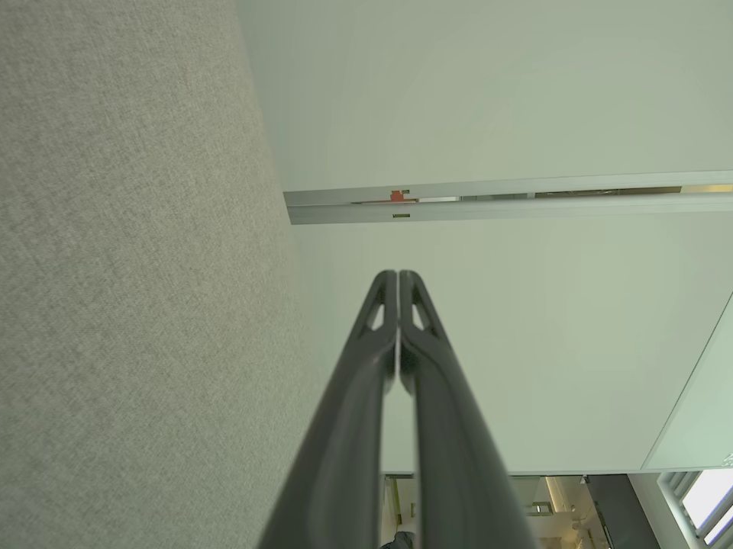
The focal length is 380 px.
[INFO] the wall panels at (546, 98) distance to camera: 0.598 metres
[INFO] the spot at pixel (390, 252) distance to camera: 0.794 metres
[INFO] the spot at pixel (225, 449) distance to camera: 0.273 metres
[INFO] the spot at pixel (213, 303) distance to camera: 0.260 metres
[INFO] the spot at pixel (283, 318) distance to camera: 0.394 metres
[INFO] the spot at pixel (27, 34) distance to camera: 0.138 metres
